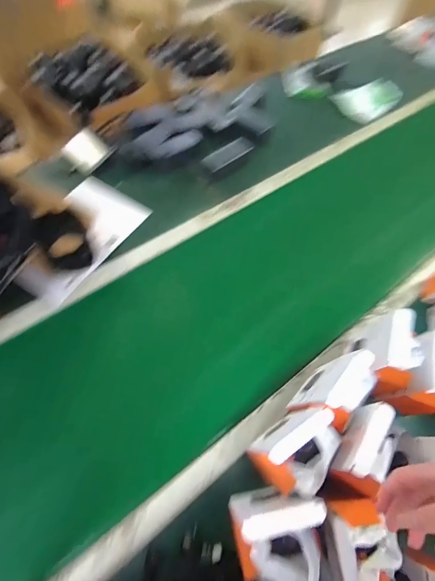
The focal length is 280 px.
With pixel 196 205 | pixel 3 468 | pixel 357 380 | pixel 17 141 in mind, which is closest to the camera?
pixel 357 380

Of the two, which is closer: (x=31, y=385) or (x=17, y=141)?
(x=31, y=385)

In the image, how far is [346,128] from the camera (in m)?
1.05

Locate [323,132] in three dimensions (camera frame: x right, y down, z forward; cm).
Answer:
(40.2, -59.8, 107.8)

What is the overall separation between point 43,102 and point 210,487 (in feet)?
5.97

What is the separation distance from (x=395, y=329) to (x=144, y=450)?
1.531ft

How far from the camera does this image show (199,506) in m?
0.46

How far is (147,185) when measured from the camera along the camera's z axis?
2.587 feet

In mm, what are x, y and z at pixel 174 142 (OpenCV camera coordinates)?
(-122, -413, 796)

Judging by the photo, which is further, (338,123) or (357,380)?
(338,123)

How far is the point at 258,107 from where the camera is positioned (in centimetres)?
90.1

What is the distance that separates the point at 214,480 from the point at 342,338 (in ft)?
1.21

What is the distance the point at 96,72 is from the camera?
4.941 ft

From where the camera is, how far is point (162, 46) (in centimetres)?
175.4

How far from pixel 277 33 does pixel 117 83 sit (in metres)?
1.41

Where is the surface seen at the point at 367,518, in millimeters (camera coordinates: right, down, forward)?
(185, 281, 351)

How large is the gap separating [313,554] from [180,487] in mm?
228

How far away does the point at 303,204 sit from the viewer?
2.551 feet

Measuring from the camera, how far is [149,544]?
430mm

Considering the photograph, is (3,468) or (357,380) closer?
(357,380)

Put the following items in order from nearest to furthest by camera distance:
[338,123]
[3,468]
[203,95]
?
[3,468], [203,95], [338,123]

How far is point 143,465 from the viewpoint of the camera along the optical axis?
0.50 meters

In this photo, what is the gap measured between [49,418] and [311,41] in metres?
2.88
